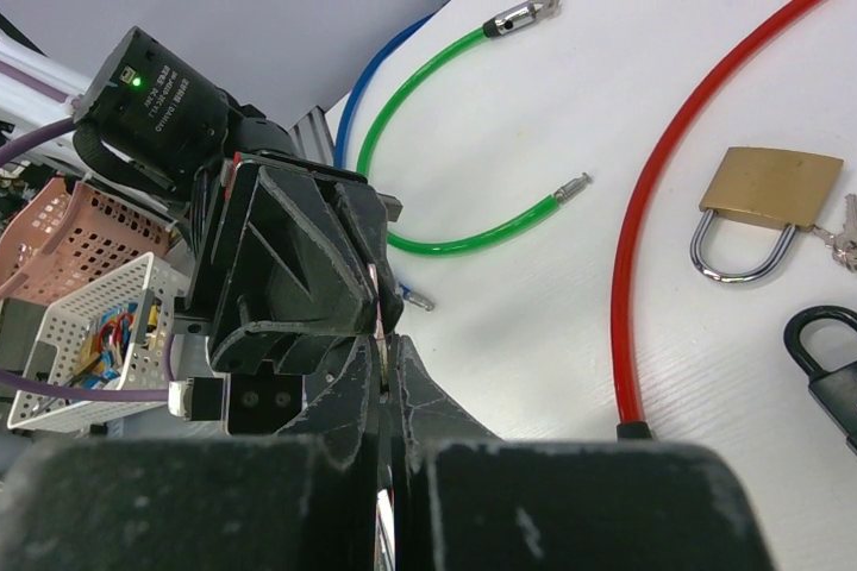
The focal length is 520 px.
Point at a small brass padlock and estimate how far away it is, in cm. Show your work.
Position in the image: (771, 183)
Opposite edges: (723, 281), (788, 151)
Size in the image = sqrt((788 - 723)**2 + (281 - 151)**2) = 145 px
Physical size ~ 9.7 cm
Distance = focal length * physical size / size in the image = 520 * 9.7 / 145 = 34.8 cm
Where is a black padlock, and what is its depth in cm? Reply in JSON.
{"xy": [856, 391], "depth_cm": 27.1}
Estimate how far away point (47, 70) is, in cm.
35.3
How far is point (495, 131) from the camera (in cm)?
53.5
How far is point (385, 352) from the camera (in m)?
0.126
